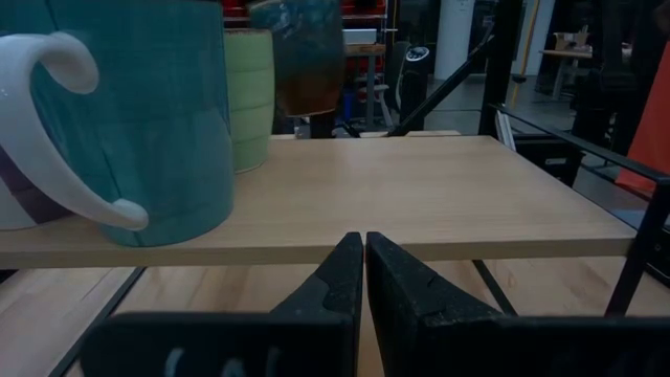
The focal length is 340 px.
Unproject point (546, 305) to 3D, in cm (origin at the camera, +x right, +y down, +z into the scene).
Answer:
(20.7, 11.2, 33.2)

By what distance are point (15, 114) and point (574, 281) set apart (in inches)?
18.03

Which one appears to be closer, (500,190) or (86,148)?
(86,148)

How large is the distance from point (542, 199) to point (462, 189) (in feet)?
0.17

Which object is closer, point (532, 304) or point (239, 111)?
point (239, 111)

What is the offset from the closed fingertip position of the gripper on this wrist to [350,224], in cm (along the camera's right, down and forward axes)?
(-0.3, 0.0, 9.1)

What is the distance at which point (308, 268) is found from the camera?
38.4cm

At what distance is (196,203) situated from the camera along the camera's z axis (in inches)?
7.22

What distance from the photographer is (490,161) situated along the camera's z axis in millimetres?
290

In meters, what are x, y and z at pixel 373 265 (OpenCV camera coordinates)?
(0.010, 0.020, 0.093)

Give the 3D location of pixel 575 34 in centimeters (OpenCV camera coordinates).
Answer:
(294.5, -195.8, 415.8)

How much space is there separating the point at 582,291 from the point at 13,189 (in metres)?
0.47

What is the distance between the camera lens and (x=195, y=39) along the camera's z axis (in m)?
0.15

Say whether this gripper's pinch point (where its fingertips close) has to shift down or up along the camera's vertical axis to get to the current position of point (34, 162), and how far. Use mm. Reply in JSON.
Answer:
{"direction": "up", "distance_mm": 29}

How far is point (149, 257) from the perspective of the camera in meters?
0.18

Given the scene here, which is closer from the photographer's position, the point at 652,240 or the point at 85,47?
the point at 85,47

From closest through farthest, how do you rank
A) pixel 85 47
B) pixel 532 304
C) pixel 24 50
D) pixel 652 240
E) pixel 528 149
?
1. pixel 24 50
2. pixel 85 47
3. pixel 652 240
4. pixel 532 304
5. pixel 528 149

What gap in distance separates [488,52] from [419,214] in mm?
586

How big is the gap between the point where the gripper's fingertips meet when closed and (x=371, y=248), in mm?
16

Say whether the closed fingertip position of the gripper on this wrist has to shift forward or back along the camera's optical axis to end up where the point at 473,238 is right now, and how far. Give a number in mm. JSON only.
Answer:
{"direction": "forward", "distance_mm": 76}

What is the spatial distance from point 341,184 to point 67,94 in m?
0.16

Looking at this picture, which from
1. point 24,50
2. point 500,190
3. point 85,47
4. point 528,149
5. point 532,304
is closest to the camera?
point 24,50

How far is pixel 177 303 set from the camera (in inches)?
13.27

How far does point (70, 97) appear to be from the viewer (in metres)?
0.14

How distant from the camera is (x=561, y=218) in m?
0.20

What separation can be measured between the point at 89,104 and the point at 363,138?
9.76 inches

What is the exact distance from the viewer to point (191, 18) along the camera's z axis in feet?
0.49
